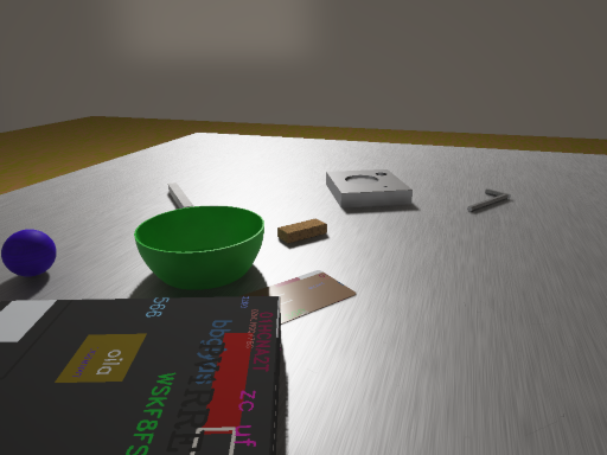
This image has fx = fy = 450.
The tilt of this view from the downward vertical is 68 deg.
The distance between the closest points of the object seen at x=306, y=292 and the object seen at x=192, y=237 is 2.1 cm.
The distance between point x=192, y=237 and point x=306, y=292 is 14.8 cm.
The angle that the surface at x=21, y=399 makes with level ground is 0 deg.
